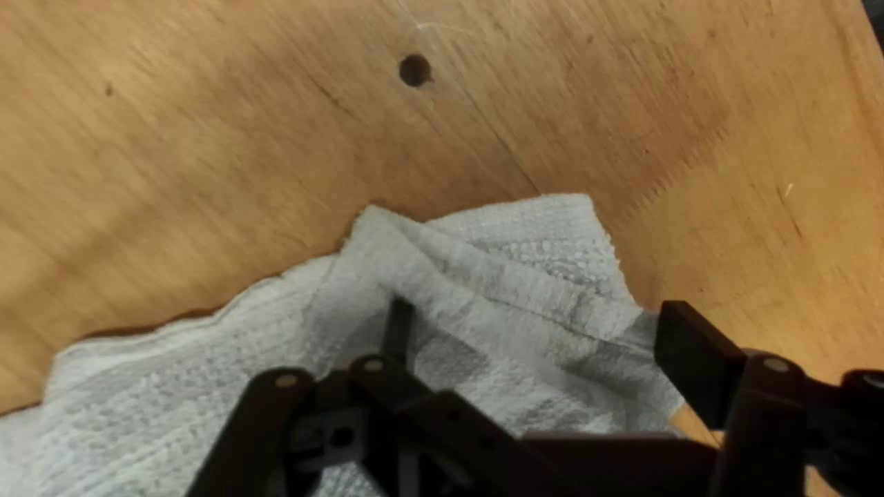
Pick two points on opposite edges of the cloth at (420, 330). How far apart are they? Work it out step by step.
Physical span ≈ 18.0 cm
Endpoints: (48, 381), (634, 302)
Span in the image = √((634 - 48)² + (381 - 302)²) = 591 px
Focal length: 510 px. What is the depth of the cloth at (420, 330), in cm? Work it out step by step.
Distance = focal length · physical span / span in the image = 510 · 18.0 / 591 = 15.5 cm
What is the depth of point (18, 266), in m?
0.138
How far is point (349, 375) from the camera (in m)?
0.114
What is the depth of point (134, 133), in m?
0.139
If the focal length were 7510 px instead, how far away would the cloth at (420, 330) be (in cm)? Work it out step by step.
Distance = focal length · physical span / span in the image = 7510 · 18.0 / 591 = 228.7 cm
